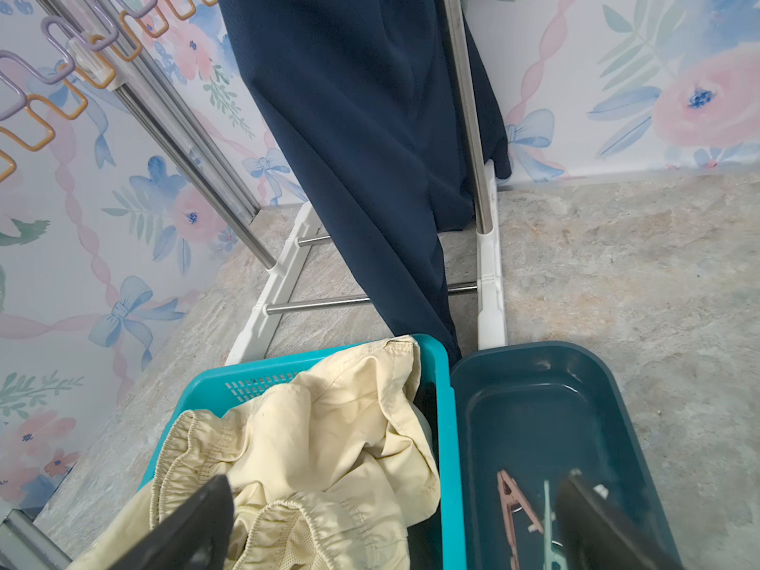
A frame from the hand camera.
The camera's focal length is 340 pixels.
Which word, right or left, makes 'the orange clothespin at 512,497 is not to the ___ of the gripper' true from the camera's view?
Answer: left
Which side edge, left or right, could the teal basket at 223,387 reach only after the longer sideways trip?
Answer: right
